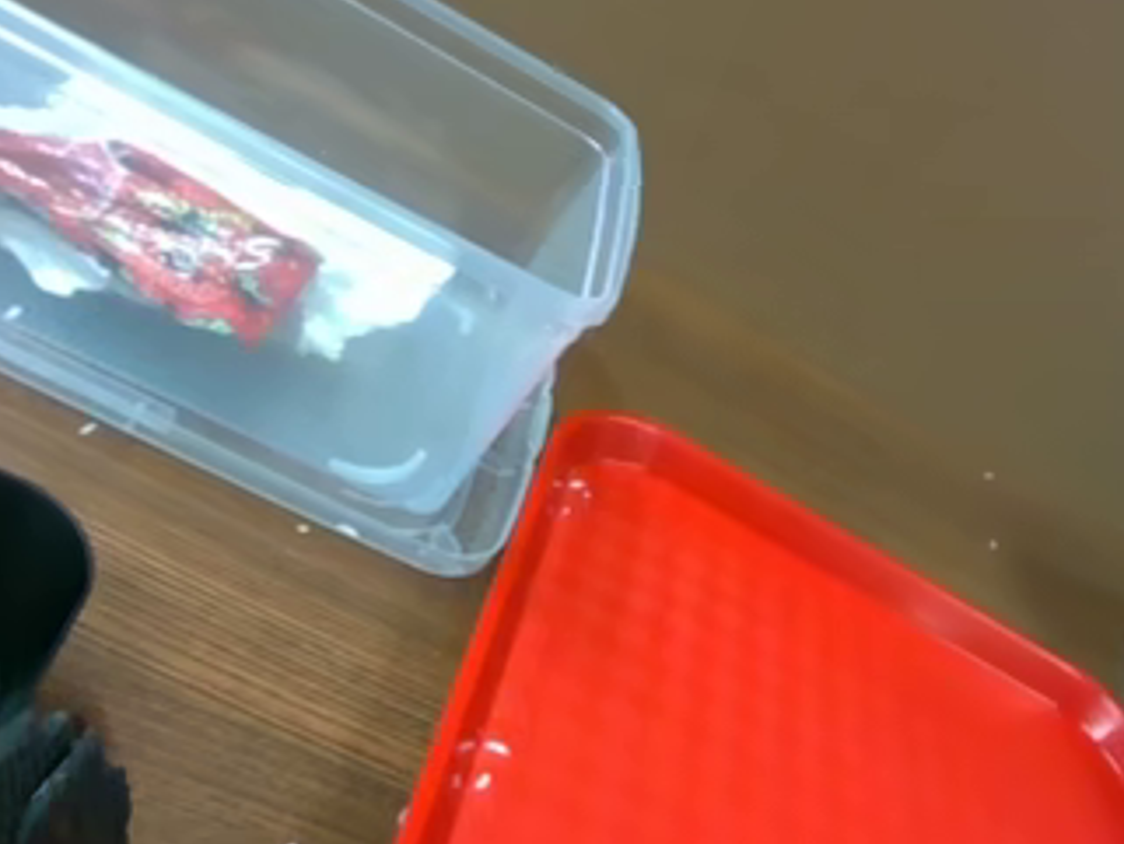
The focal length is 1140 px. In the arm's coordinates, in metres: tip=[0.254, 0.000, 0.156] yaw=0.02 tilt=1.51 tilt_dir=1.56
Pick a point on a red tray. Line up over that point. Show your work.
Red tray: pixel (772, 758)
Spot straight below the gripper: below the image
Offset right in the image ≈ 0.143 m
Offset up in the image ≈ 0.193 m
Image right, in the arm's axes = (cos(yaw), sin(yaw)) = (cos(0.02), sin(0.02)) = (1.000, 0.020)
Image up, in the arm's axes = (-sin(yaw), cos(yaw)) = (-0.020, 1.000)
Move = offset right · image right + offset up · image up = 0.143 · (1.000, 0.020) + 0.193 · (-0.020, 1.000) = (0.139, 0.196) m
Target = tip + move = (0.254, 0.000) + (0.139, 0.196) = (0.393, 0.196) m
Length of the move = √(0.139² + 0.196²) = 0.240 m
Lined up before the move (within 0.02 m)? 0.240 ≥ 0.02, so no
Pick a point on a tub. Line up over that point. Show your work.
Tub: pixel (530, 127)
Spot straight below the gripper: below the image
Offset right in the image ≈ -0.013 m
Offset up in the image ≈ 0.381 m
Image right, in the arm's axes = (cos(yaw), sin(yaw)) = (cos(0.02), sin(0.02)) = (1.000, 0.020)
Image up, in the arm's axes = (-sin(yaw), cos(yaw)) = (-0.020, 1.000)
Move = offset right · image right + offset up · image up = -0.013 · (1.000, 0.020) + 0.381 · (-0.020, 1.000) = (-0.021, 0.381) m
Target = tip + move = (0.254, 0.000) + (-0.021, 0.381) = (0.233, 0.381) m
Length of the move = √((-0.021)² + 0.381²) = 0.382 m
Lined up before the move (within 0.02 m)? 0.382 ≥ 0.02, so no
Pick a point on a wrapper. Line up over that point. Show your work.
Wrapper: pixel (110, 197)
Spot straight below the gripper: below the image
Offset right in the image ≈ -0.113 m
Offset up in the image ≈ 0.232 m
Image right, in the arm's axes = (cos(yaw), sin(yaw)) = (cos(0.02), sin(0.02)) = (1.000, 0.020)
Image up, in the arm's axes = (-sin(yaw), cos(yaw)) = (-0.020, 1.000)
Move = offset right · image right + offset up · image up = -0.113 · (1.000, 0.020) + 0.232 · (-0.020, 1.000) = (-0.118, 0.230) m
Target = tip + move = (0.254, 0.000) + (-0.118, 0.230) = (0.136, 0.230) m
Length of the move = √((-0.118)² + 0.230²) = 0.259 m
Lined up before the move (within 0.02 m)? 0.259 ≥ 0.02, so no
